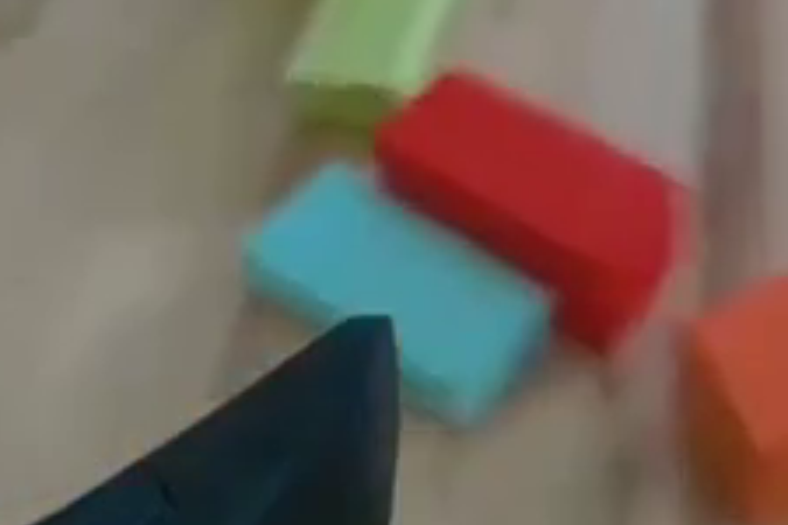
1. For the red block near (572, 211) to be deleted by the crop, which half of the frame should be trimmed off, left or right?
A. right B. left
A. right
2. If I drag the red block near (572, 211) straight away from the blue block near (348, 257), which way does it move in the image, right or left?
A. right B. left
A. right
